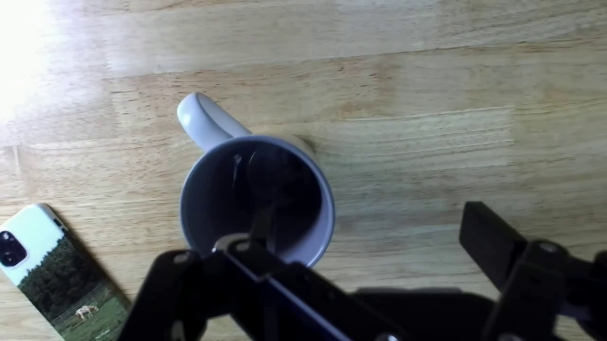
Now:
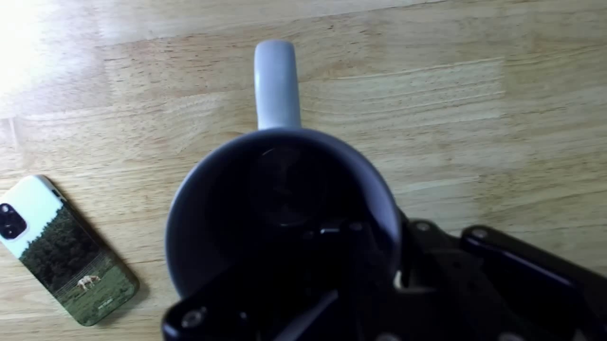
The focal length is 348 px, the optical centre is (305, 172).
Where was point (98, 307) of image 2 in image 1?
[96, 337]
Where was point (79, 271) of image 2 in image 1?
[78, 300]
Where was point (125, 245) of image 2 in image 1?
[125, 276]
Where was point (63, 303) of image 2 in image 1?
[61, 332]
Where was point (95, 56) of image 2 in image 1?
[102, 88]
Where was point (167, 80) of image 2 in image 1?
[173, 115]
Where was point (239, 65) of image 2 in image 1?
[247, 103]
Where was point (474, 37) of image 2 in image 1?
[485, 85]
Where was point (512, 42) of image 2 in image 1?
[523, 92]
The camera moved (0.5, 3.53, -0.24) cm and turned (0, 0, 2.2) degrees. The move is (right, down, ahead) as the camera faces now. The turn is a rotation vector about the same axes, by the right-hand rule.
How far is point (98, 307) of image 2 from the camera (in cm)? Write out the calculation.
In image 1: (96, 337)
Lens distortion: small
Without the rotation = (96, 337) rotated by (0, 0, -2.2) degrees = (102, 345)
Shift in y = 345 - 307 = 38 px
Pixels from centre = 345 - 172 = 173 px
Depth = (focal length * move down - pixels from centre * move ahead) / shift = (348 * 3.53 - 173 * (-0.24)) / 38 = (1228.44 - (-41.52)) / 38 = 1269.96 / 38 = 33.4 cm
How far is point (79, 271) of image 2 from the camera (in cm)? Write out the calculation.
In image 1: (78, 300)
Lens distortion: small
Without the rotation = (78, 300) rotated by (0, 0, -2.2) degrees = (83, 309)
Shift in y = 309 - 271 = 38 px
Pixels from centre = 309 - 172 = 137 px
Depth = (focal length * move down - pixels from centre * move ahead) / shift = (348 * 3.53 - 137 * (-0.24)) / 38 = (1228.44 - (-32.88)) / 38 = 1261.32 / 38 = 33.2 cm
